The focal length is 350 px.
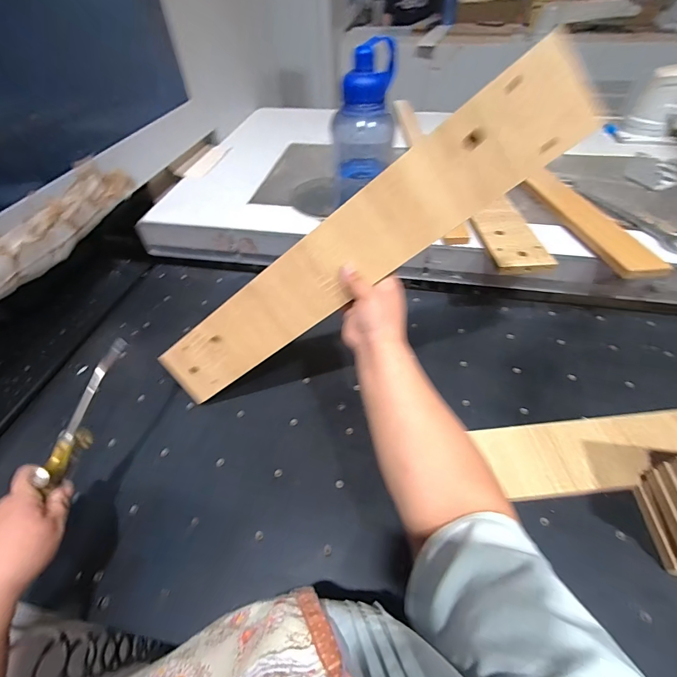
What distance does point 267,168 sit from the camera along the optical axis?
32.82 inches

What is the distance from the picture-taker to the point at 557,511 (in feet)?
1.400

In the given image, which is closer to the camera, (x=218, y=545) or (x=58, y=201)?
(x=218, y=545)

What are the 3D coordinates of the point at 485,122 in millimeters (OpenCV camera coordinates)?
(135, -198, 323)

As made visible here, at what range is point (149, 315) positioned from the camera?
0.686m

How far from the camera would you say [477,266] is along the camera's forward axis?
633mm

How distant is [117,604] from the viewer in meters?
0.380

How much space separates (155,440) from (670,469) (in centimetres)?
63.9

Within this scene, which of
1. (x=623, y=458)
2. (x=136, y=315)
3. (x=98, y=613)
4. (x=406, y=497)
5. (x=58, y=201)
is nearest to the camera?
(x=406, y=497)

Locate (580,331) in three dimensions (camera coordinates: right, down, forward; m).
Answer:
(0.425, -0.012, 0.620)

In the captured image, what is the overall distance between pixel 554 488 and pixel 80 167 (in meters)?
0.832

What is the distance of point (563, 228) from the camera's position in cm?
63.4

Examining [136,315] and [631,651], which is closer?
[631,651]

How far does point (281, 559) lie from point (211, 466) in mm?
151

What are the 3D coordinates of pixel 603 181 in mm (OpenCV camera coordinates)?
(558, -331, 743)

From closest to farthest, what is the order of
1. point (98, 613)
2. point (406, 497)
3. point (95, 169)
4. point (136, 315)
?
point (406, 497), point (98, 613), point (95, 169), point (136, 315)

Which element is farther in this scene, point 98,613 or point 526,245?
point 526,245

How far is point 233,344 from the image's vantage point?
1.558 ft

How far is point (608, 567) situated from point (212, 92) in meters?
1.233

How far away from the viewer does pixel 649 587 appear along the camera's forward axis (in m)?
0.377

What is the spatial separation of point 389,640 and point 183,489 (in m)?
0.333

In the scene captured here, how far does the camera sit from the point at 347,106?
513 mm

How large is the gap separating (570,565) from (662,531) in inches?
4.40
